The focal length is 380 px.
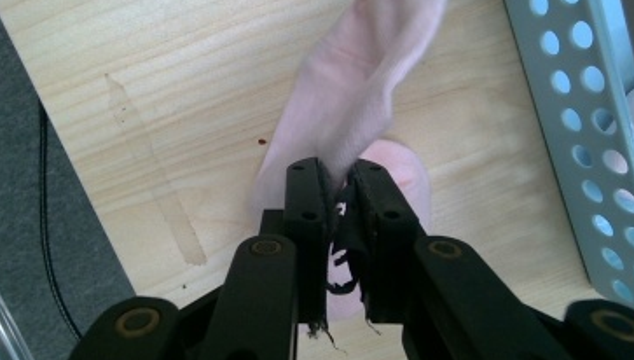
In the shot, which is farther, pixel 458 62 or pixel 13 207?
pixel 13 207

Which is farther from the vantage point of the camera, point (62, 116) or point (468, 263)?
point (62, 116)

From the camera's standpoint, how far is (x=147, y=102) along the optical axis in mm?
154

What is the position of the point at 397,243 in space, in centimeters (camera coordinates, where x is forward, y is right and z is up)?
(7.8, 1.6, -1.3)

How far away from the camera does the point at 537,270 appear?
0.182 m

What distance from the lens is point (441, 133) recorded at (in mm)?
167

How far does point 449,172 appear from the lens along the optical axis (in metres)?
0.170

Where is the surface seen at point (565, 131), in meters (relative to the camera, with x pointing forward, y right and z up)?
(0.153, 0.098, 0.019)

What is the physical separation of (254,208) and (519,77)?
0.420ft

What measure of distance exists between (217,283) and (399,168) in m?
0.096

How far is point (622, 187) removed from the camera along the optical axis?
13.6cm

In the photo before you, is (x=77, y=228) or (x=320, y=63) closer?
(x=320, y=63)

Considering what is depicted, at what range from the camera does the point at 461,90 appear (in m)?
0.164

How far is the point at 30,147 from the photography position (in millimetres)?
734

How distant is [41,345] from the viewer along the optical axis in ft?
2.715

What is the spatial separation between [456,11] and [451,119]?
1.77 inches

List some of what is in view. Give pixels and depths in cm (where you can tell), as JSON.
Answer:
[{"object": "pale pink sock", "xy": [358, 110]}, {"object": "basket wall", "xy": [594, 137], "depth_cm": 13.8}]

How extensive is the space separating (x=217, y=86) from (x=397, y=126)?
78 mm
